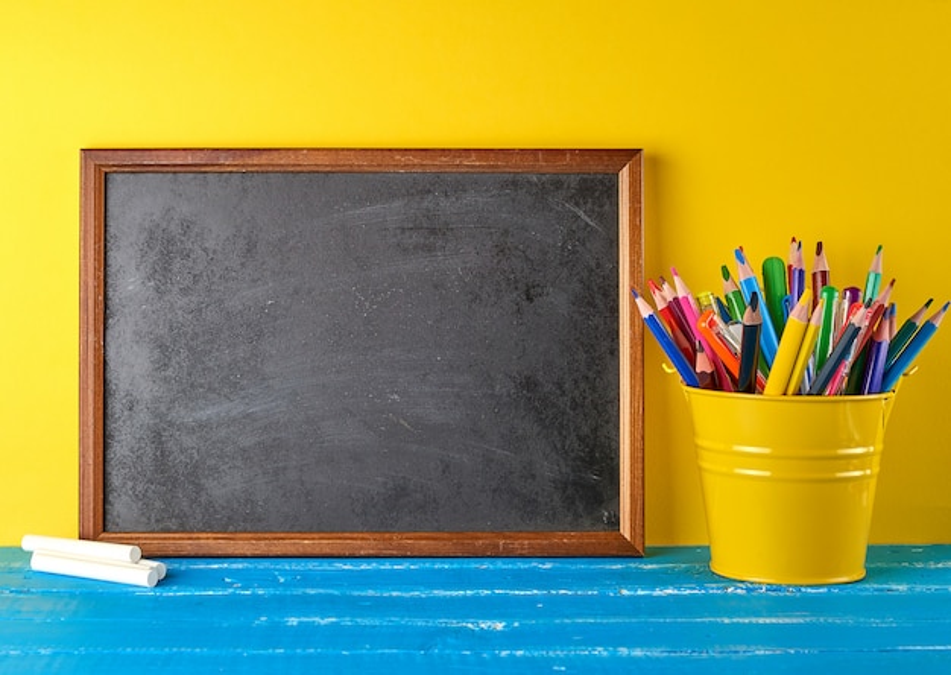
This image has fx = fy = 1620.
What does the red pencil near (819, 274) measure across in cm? 0.9 cm
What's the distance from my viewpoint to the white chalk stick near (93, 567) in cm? 89.6 cm
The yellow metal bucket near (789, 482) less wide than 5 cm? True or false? False
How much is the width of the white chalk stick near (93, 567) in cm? 1.1 cm
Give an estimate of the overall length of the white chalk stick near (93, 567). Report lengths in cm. 7.0 cm
